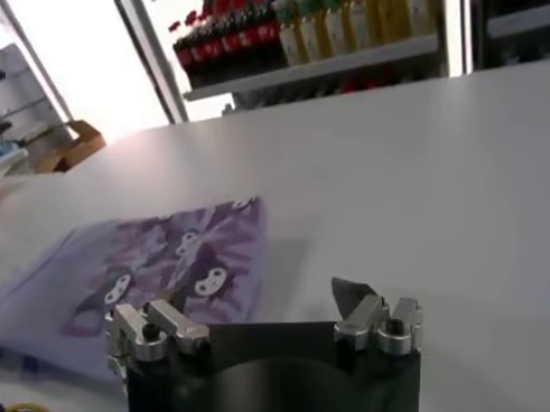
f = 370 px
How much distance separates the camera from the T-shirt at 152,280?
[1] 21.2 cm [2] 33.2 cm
[2] 33.2 cm

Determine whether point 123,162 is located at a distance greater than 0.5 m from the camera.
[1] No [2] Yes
[2] Yes

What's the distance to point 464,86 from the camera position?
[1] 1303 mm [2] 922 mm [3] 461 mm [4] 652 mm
[3] 461 mm

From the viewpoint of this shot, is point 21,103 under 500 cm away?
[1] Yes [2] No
[1] Yes

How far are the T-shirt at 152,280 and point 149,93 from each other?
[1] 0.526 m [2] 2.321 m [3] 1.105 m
[2] 2.321 m

